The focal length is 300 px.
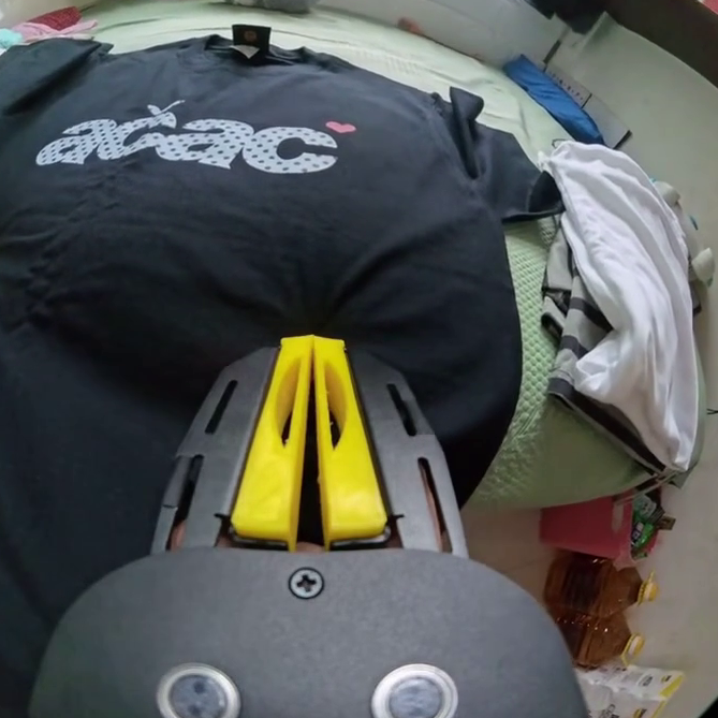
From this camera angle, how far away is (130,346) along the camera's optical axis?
119 mm

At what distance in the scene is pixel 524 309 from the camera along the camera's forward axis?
20.0cm

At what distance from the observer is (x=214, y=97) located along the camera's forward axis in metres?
0.200

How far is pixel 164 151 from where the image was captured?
0.534ft

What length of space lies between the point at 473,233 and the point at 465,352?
9.5 centimetres

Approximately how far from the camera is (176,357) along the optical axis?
0.414 feet

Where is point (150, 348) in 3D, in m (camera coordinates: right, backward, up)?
(-0.101, -0.123, 0.005)

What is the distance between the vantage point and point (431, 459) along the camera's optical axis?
7.6 centimetres

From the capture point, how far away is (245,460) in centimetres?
6.9

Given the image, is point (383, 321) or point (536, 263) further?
point (536, 263)

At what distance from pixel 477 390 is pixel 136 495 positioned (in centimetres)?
18.2

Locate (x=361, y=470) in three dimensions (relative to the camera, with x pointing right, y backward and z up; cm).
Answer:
(0.1, -7.2, -2.8)

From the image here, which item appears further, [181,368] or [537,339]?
[537,339]

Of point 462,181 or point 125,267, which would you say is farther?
point 462,181

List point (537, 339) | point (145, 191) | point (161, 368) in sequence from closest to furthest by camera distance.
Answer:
point (161, 368), point (145, 191), point (537, 339)

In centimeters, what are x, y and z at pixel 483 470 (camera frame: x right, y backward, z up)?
(7.6, -16.7, -6.6)

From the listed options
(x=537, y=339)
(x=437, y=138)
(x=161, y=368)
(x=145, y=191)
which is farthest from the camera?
(x=437, y=138)

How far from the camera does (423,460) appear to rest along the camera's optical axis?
3.00 inches

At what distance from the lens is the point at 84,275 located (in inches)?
4.58

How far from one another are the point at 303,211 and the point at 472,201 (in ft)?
0.457

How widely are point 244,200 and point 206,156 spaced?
6.4cm

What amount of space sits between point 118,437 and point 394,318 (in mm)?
153

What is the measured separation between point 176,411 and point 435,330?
14.1 cm
